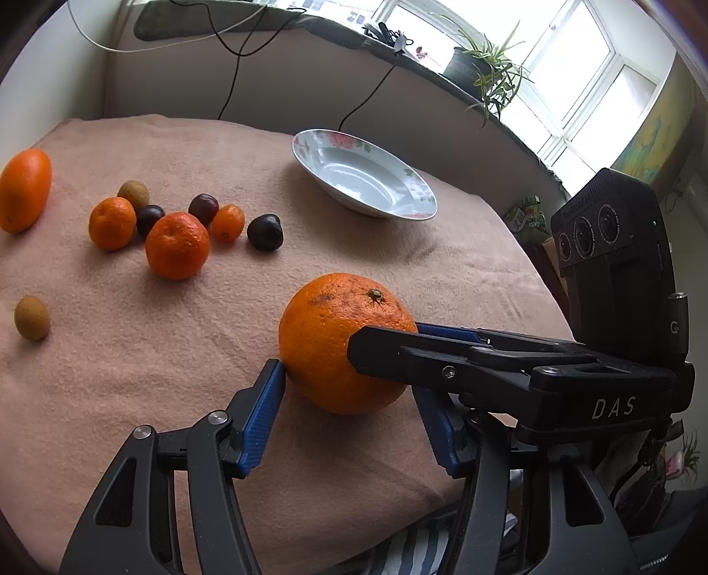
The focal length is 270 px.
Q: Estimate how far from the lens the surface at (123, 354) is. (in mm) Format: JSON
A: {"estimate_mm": 102}
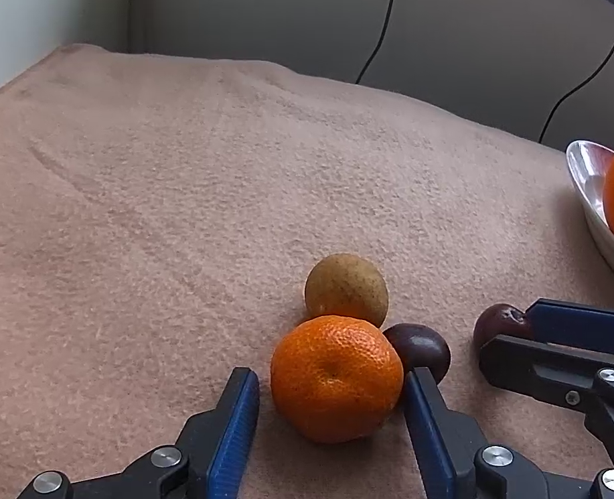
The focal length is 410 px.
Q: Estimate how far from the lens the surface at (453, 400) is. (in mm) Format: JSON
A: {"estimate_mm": 130}
